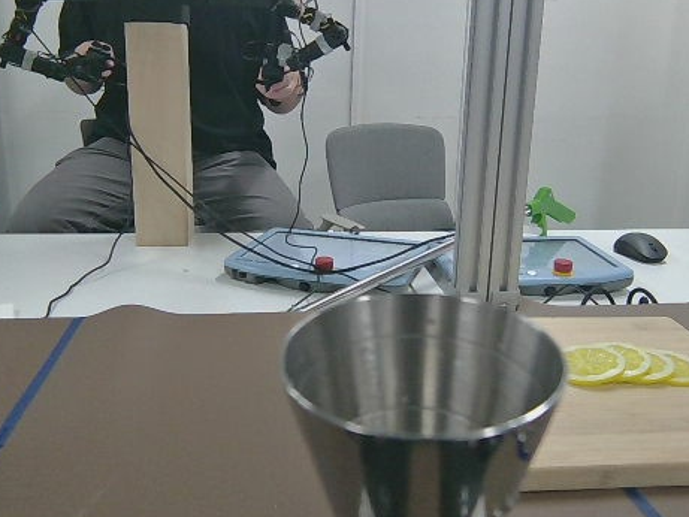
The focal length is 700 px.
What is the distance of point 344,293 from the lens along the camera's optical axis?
3.186ft

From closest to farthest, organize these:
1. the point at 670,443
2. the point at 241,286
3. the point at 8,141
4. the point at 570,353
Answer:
1. the point at 670,443
2. the point at 570,353
3. the point at 241,286
4. the point at 8,141

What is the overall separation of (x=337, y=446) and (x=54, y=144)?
2.48 m

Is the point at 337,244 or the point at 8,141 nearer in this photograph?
the point at 337,244

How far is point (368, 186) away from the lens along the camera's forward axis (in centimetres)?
219.6

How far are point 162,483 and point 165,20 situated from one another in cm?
94.0

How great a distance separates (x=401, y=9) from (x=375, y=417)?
2459 mm

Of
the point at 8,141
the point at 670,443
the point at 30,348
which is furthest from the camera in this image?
the point at 8,141

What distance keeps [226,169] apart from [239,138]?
0.389 ft

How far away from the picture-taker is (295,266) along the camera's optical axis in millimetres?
1062

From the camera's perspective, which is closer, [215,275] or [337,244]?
[215,275]

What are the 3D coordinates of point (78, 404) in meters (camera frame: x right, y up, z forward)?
(-0.196, -0.107, 0.524)

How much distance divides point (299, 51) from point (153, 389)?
2.787 feet

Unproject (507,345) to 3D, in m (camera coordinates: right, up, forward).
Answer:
(0.047, -0.025, 0.201)

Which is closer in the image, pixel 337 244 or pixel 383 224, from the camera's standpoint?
pixel 337 244

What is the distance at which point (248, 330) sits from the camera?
0.66 meters

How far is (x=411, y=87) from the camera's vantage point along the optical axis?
2.56 metres

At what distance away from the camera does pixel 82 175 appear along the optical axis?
4.847 ft

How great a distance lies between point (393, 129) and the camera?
86.43 inches

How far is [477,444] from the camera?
6.41 inches

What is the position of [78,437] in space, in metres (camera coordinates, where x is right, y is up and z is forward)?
(-0.180, -0.121, 0.483)

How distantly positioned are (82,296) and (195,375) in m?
0.53

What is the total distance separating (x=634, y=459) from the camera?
437 millimetres
